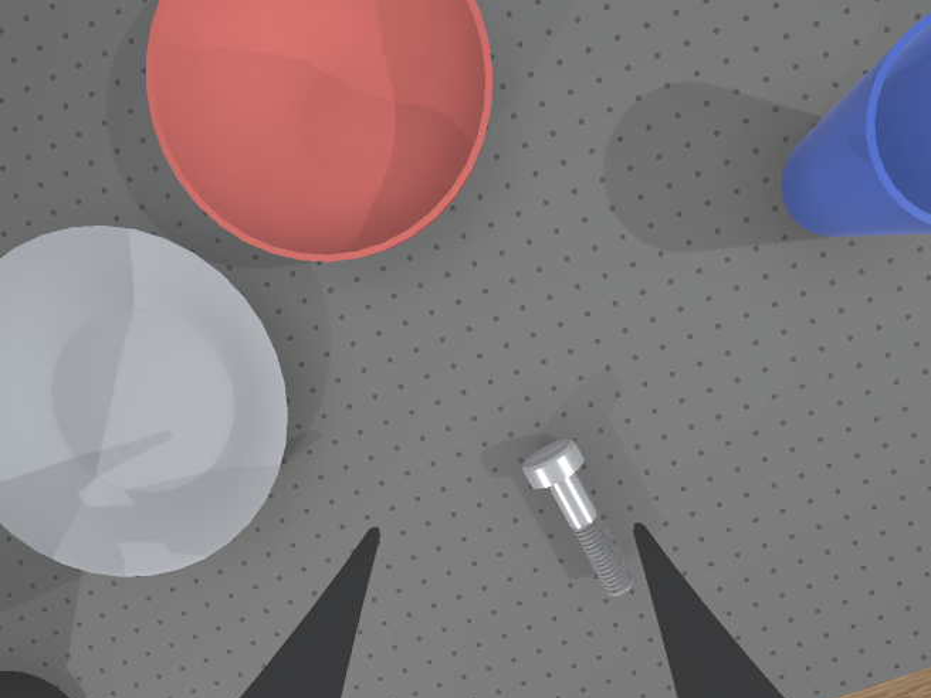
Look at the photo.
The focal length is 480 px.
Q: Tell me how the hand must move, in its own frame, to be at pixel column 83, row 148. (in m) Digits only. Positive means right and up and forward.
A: [-0.222, 0.077, 0.190]
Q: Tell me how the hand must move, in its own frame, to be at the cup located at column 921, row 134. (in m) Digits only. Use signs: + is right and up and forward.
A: [0.192, 0.086, 0.149]
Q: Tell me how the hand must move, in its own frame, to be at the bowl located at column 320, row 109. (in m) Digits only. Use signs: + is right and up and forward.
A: [-0.093, 0.095, 0.187]
